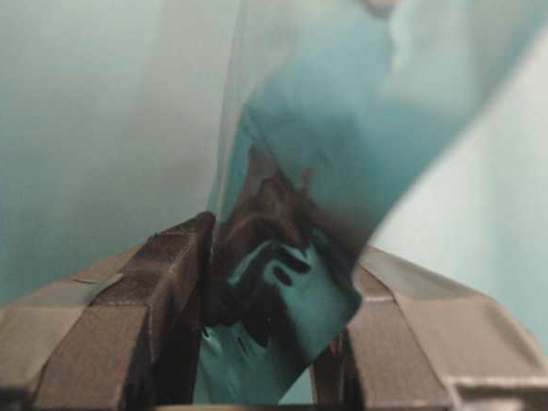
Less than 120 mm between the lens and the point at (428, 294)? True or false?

True

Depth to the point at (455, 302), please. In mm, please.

Roughly 83 mm from the viewpoint.

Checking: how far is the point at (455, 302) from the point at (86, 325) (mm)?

~50 mm

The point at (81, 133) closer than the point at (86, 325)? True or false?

False

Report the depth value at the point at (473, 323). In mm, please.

It's 77 mm away.

